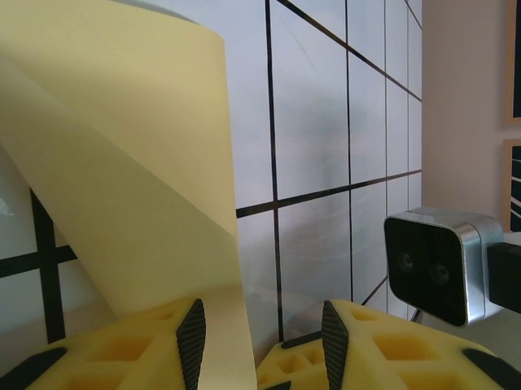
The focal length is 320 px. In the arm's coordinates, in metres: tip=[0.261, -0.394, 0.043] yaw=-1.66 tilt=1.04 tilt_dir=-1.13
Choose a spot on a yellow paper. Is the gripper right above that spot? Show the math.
Yellow paper: at (115, 121)
Going straight down, the gripper lands at: (192, 295)
Gap right in the image ~ -0.028 m
Gap up in the image ~ 0.055 m
Image right, in the arm's axes = (cos(yaw), sin(yaw)) = (cos(-1.66), sin(-1.66)) = (-0.089, -0.996)
Image up, in the arm's axes = (-sin(yaw), cos(yaw)) = (0.996, -0.089)
Move = gap right * image right + gap up * image up = -0.028 * (-0.089, -0.996) + 0.055 * (0.996, -0.089) = (0.057, 0.023) m
Target = tip + move = (0.261, -0.394) + (0.057, 0.023) = (0.318, -0.371) m
Length of the move = sqrt(0.057**2 + 0.023**2) = 0.061 m
Lined up (within 0.02 m)? 0.061 >= 0.02, so no
